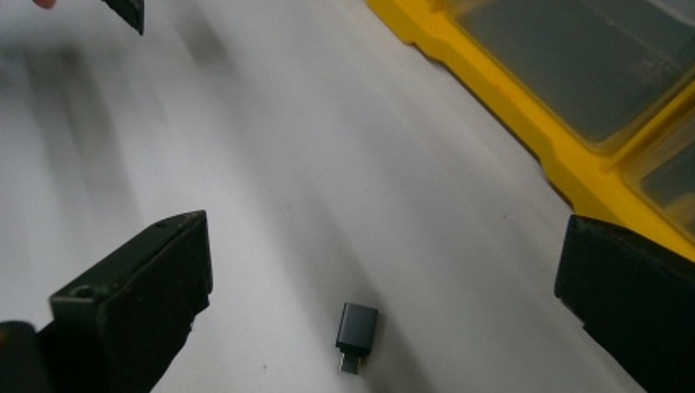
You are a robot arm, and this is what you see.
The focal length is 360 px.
- How wide is the small black USB adapter from the gripper's point of view in centimetres? Answer in JSON.
- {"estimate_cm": 1.4}
- Depth estimate for the small black USB adapter, please. Give it in centimetres. Answer in JSON.
- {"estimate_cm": 14.6}
- how long is the small black USB adapter actually, not in the image
Give it in centimetres. Answer in JSON.
- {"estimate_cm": 2.6}
